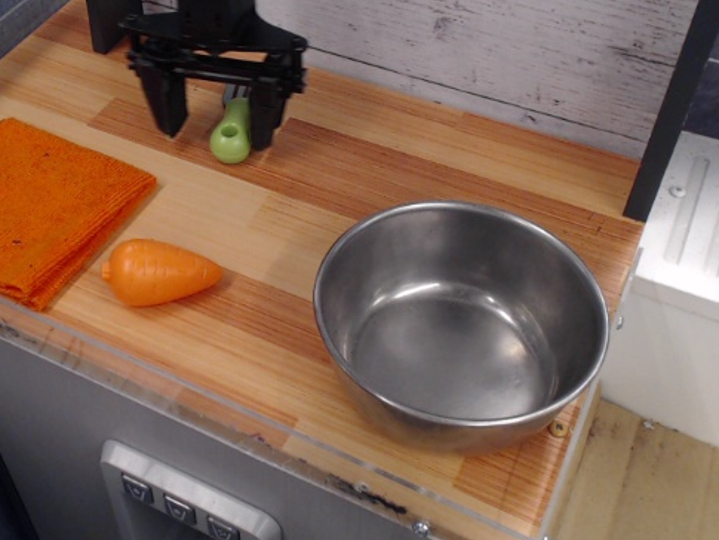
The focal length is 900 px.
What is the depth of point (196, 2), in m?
0.454
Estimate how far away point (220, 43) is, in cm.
46.6
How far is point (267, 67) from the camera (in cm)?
47.4
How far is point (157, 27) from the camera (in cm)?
48.2
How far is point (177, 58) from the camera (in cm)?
49.2
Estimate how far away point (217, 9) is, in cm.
45.3
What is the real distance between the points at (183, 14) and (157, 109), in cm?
6.4
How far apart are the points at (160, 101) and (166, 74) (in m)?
0.017
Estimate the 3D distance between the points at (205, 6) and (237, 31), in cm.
2.6
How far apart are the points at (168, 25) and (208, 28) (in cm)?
3.1
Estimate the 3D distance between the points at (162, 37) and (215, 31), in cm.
3.3
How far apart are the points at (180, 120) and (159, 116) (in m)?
0.019
